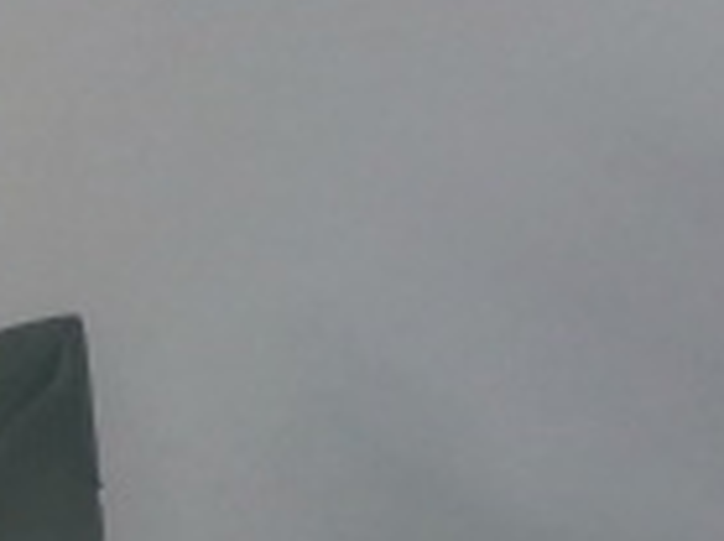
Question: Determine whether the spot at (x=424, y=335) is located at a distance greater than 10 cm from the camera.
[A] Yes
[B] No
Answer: A

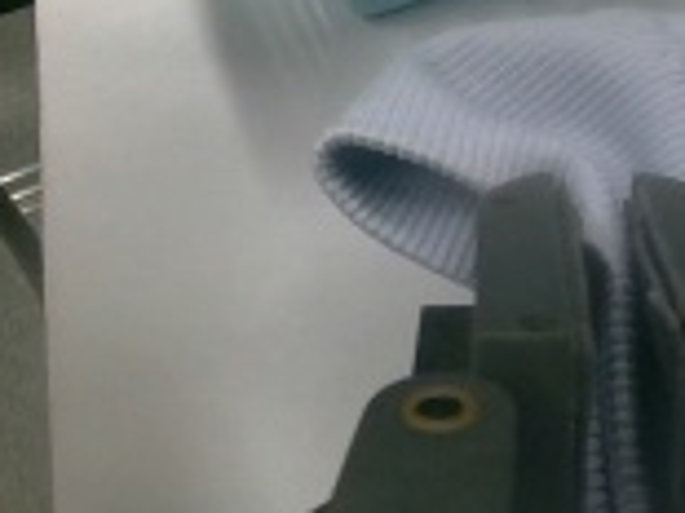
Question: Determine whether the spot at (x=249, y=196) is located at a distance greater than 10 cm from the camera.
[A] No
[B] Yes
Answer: B

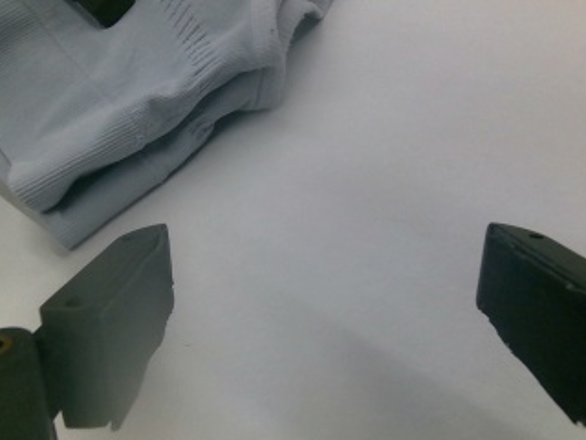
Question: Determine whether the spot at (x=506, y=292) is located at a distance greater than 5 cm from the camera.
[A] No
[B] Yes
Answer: B

